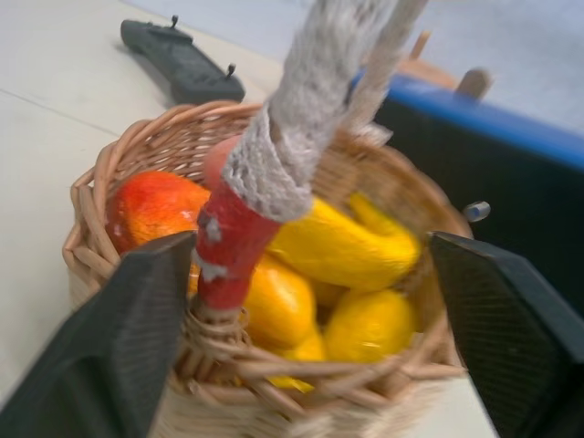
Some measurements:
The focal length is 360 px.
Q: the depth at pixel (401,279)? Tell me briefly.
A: Roughly 0.204 m.
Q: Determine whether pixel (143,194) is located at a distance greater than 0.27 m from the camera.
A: No
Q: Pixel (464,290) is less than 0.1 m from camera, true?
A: Yes
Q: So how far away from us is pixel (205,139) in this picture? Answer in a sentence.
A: Its depth is about 0.225 m.
